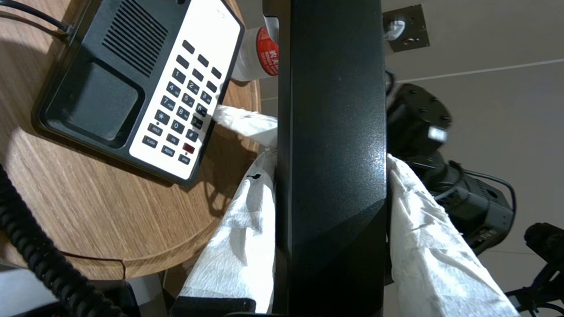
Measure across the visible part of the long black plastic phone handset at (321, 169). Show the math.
Physical span: about 3.3 cm
Endpoints: (277, 172), (385, 165)
Span in pixels = sqrt((385 - 277)^2 + (172 - 165)^2) = 108 px
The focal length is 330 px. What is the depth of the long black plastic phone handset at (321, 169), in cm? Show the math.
Depth = focal length * physical span / span in pixels = 330 * 3.3 / 108 = 10.1 cm
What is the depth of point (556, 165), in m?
0.806
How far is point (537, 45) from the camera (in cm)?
77.8
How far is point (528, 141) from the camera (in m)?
0.838
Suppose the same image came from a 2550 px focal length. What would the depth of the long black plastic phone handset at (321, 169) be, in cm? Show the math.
Depth = focal length * physical span / span in pixels = 2550 * 3.3 / 108 = 77.9 cm
